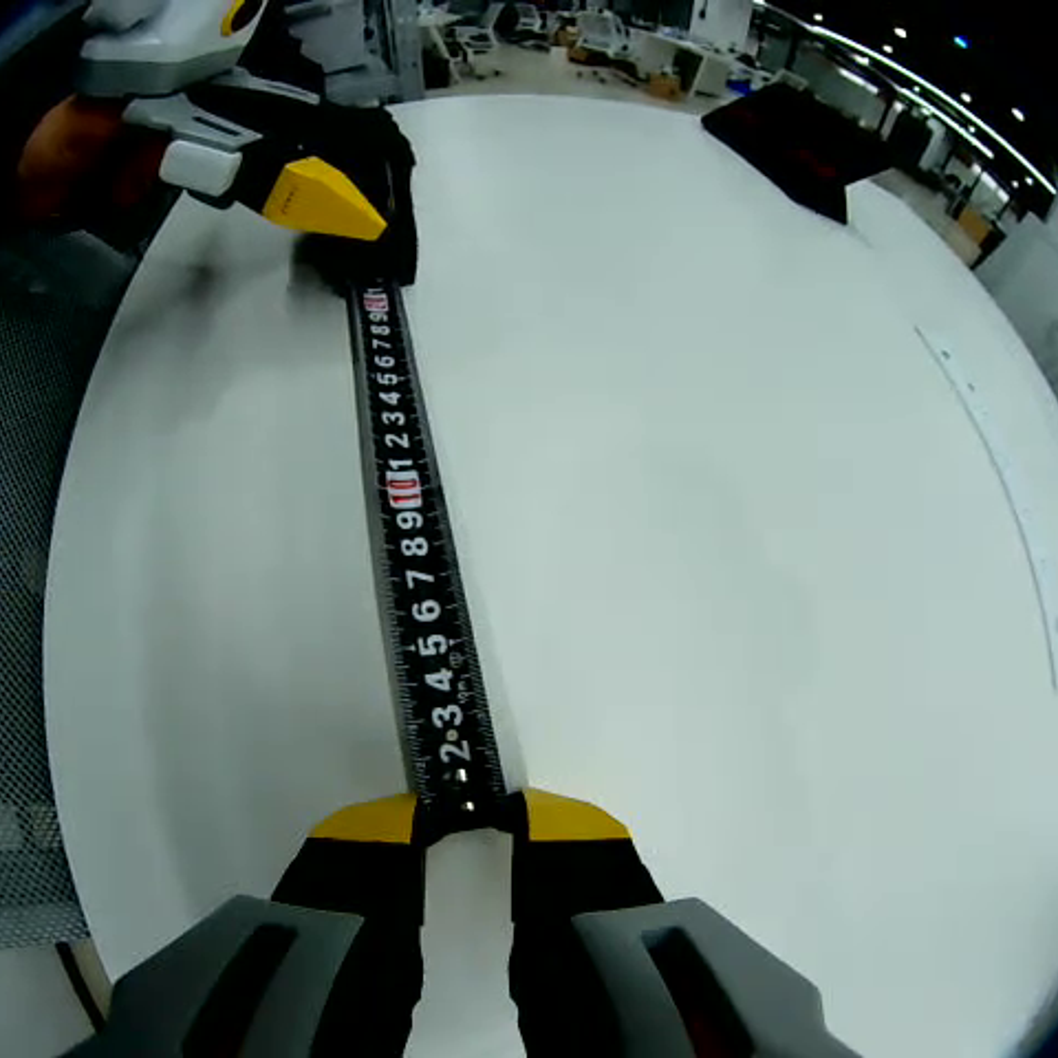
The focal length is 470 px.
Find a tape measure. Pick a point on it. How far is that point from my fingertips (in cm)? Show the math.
Where the fingertips would meet: at (484, 773), depth ≈ 12.5 cm
Tape measure: at (437, 684), depth ≈ 11.7 cm
Ahead = object depth − fingertip depth = 11.7 − 12.5 = -0.8 cm
Right of the fingertips ≈ -1.3 cm
Down from the fingertips ≈ -3.0 cm
Straight-line distance = √(ahead² + right² + down²) = √((-0.8)² + (-1.3)² + (-3.0)²) = 3.4 cm
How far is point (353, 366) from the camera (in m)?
0.16
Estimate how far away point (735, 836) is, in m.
0.12
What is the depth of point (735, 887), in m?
0.11
